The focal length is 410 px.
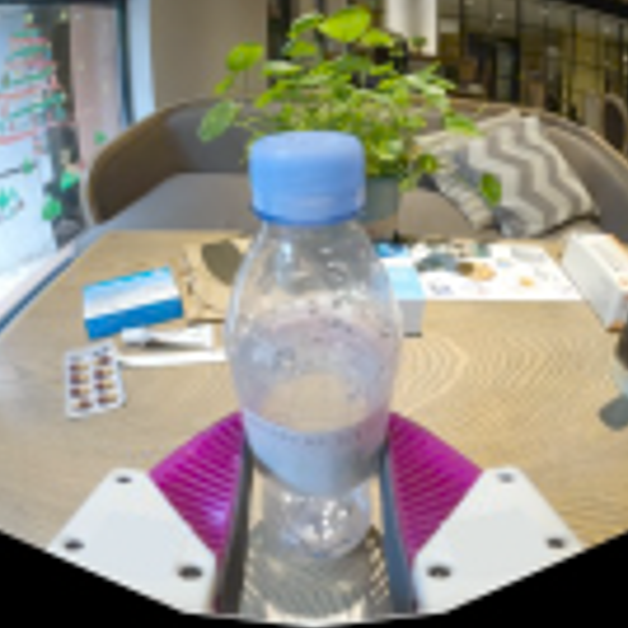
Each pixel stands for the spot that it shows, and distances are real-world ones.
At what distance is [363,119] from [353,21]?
4.01 inches

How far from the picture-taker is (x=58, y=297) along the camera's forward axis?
43.4 cm

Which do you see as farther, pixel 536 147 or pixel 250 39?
pixel 250 39

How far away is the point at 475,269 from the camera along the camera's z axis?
19.09 inches

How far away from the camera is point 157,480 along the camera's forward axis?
0.329ft

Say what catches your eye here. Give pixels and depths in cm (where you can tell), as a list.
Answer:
- leafy green plant (358,82)
- blister pack (96,386): 31.9 cm
- water bottle (311,367)
- small blue-and-white box (133,306): 37.8 cm

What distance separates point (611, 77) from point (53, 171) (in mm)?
6947

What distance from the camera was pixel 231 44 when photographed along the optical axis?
2.20m

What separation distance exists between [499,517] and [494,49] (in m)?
6.44

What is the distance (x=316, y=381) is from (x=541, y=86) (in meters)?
6.55

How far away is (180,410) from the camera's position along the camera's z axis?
0.30m

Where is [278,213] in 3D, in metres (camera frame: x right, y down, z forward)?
(-0.008, -0.022, 0.086)

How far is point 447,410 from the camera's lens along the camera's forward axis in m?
0.30

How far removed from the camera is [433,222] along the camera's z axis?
3.742ft

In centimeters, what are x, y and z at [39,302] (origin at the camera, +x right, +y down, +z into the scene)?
(-33.9, -0.2, 42.4)

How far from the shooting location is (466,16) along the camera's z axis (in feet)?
14.52

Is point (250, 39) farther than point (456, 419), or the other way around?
point (250, 39)

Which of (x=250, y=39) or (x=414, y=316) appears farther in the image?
(x=250, y=39)
